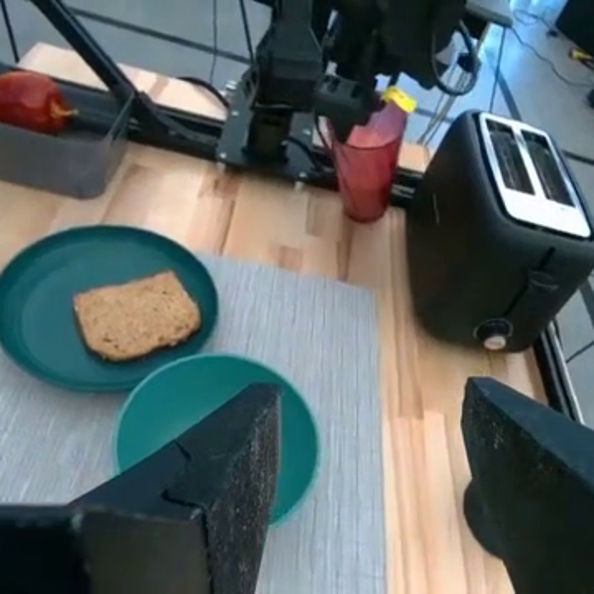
Should the jaws be shifted right to match up with the toast slice? Reply YES or NO.
NO

What's the approach-axis offset to the toast slice from the fingertips? Use cm. No need to be exact.
37

